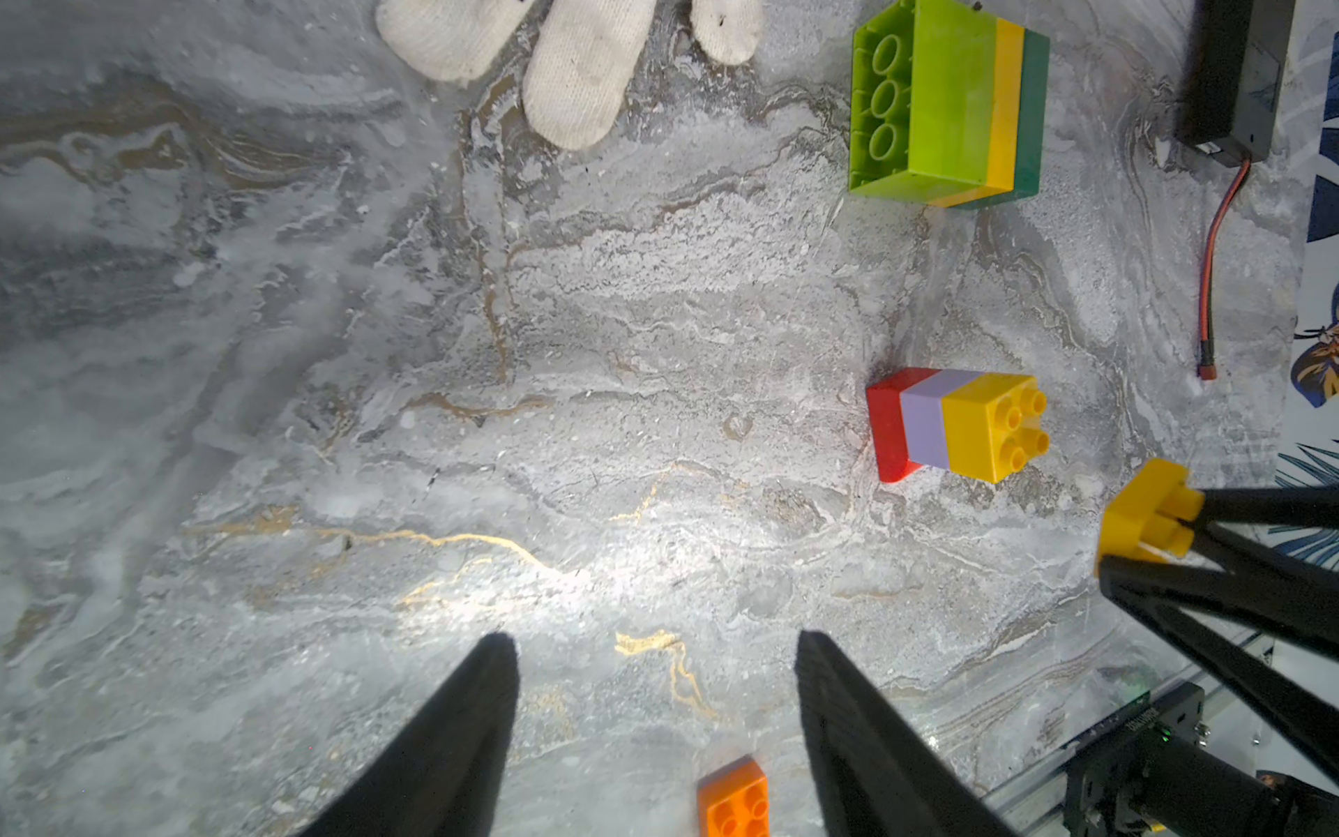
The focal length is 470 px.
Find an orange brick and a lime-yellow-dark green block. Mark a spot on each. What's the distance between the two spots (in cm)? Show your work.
Orange brick: at (734, 800), depth ≈ 20.9 cm
Lime-yellow-dark green block: at (950, 109), depth ≈ 19.2 cm
Gap in the image plane ≈ 29.2 cm
Depth gap = 20.9 − 19.2 = 1.7 cm
Total distance = √(gap in the image plane² + depth gap²) = √(29.2² + 1.7²) = 29.2 cm
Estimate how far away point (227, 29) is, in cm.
12.2
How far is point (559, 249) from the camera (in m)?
0.162
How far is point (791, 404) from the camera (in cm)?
21.0
